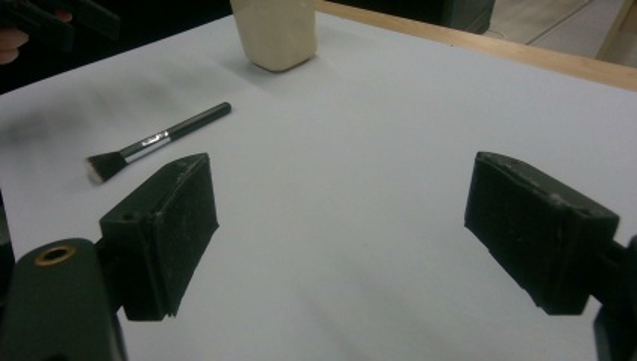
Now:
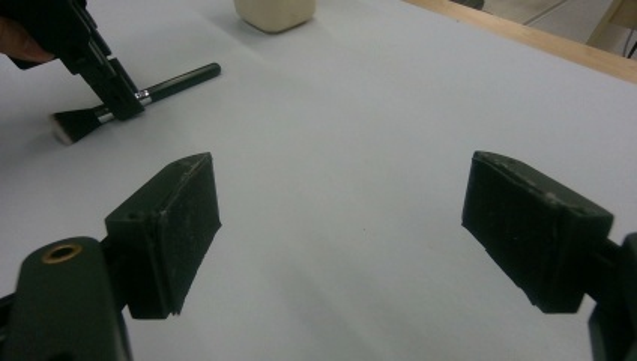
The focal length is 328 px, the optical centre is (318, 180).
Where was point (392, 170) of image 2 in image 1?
[391, 189]
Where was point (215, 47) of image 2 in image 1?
[226, 88]
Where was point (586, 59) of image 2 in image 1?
[582, 70]
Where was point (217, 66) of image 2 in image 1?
[227, 105]
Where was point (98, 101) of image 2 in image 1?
[124, 144]
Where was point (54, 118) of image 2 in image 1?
[88, 161]
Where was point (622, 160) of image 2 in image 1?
[618, 164]
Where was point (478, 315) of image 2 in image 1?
[476, 320]
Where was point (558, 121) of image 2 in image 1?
[552, 131]
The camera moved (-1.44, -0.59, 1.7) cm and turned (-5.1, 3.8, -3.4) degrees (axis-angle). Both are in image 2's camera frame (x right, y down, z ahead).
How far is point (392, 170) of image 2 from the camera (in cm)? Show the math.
Same point in image 1: (391, 189)
Lens distortion: small
Without the rotation = (391, 189) rotated by (5.1, -3.8, 3.4) degrees = (369, 163)
Parallax in x = 369 - 392 = -23 px
Pixels from centre = 369 - 318 = 51 px
Depth = (focal length * move right - pixels from centre * move ahead) / parallax = (328 * (-1.44) - 51 * 1.7) / (-23) = (-472.32 - 86.7) / (-23) = -559.02 / (-23) = 24.3 cm
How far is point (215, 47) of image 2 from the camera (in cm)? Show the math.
Same point in image 1: (226, 88)
Lens distortion: small
Without the rotation = (226, 88) rotated by (5.1, -3.8, 3.4) degrees = (206, 47)
Parallax in x = 206 - 215 = -9 px, too small to triangulate
Depth ≈ 36.6 cm
